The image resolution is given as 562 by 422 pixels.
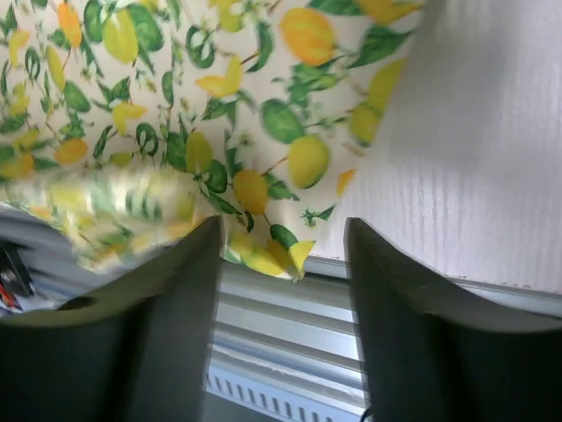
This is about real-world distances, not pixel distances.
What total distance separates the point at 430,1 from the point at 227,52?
8.9 cm

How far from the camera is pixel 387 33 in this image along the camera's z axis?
146 mm

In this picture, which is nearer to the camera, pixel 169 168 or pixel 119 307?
pixel 119 307

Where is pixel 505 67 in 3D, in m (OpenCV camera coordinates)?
(0.086, -0.055, 0.145)

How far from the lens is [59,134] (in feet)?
0.888

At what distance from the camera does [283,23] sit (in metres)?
0.157

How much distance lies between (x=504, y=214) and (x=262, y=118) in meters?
0.117

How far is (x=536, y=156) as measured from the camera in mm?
151

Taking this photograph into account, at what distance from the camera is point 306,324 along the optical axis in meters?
0.237

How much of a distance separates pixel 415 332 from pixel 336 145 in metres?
0.108

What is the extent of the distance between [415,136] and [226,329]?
0.617 feet

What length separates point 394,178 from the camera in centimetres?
18.0

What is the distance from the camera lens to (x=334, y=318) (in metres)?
0.226

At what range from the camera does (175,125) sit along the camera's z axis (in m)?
0.214

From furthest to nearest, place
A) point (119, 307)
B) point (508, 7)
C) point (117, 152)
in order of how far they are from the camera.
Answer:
point (117, 152) → point (508, 7) → point (119, 307)

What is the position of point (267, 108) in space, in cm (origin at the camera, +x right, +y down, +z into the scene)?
(-0.6, -4.8, 17.6)

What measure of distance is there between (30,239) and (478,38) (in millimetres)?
414

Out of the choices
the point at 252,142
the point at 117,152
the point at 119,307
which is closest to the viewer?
the point at 119,307

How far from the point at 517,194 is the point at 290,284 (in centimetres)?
13.0

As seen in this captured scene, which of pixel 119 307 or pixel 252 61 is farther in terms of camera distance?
pixel 252 61

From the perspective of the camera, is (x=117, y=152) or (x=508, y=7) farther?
(x=117, y=152)

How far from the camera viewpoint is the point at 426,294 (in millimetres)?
80

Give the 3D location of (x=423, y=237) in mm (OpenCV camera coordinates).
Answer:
(69, 12, 185)
